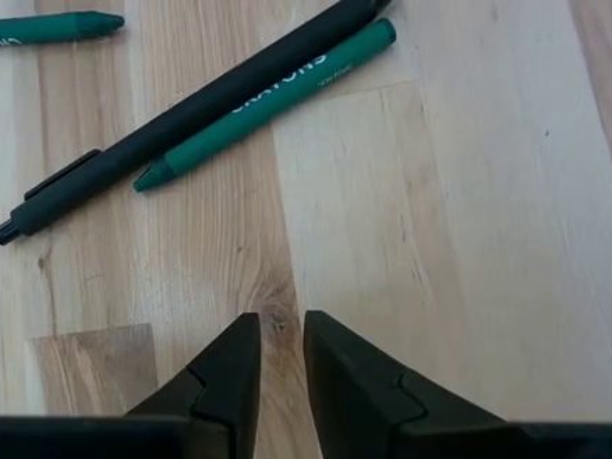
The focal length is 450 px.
Which half of the photo would you search to find the black pen at (98, 169), left or right?
=> Left
To push the black pen at (98, 169) off the nearer of the photo's left and right edges, which side of it do I poke, right or left?
=> Right
